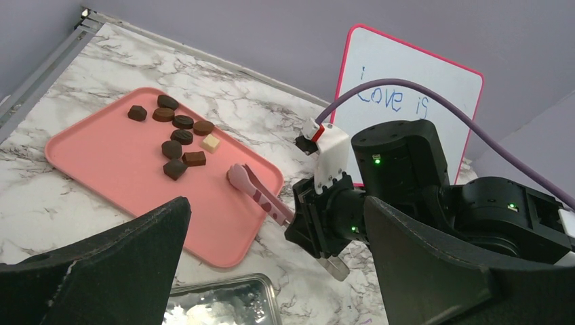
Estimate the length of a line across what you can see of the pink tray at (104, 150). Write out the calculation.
Real size ≈ 31.0 cm
Edges: (88, 116), (261, 225)
Size in pixels = √((261 − 88)² + (225 − 116)²) = 204 px
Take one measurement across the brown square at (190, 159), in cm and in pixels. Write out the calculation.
Real size ≈ 3.5 cm
Edges: (182, 160), (205, 158)
Size in pixels = √((205 − 182)² + (160 − 158)²) = 23 px
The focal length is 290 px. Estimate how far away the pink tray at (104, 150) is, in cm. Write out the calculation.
Depth = focal length × real size / size in pixels = 290 × 31.0 / 204 = 44.1 cm
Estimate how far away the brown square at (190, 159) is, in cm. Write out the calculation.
Depth = focal length × real size / size in pixels = 290 × 3.5 / 23 = 44.1 cm
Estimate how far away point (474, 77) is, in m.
0.689
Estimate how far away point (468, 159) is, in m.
1.001
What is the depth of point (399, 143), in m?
0.240
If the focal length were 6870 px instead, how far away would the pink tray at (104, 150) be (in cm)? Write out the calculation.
Depth = focal length × real size / size in pixels = 6870 × 31.0 / 204 = 1044.0 cm
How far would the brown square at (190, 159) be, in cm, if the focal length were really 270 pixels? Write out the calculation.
Depth = focal length × real size / size in pixels = 270 × 3.5 / 23 = 41.1 cm
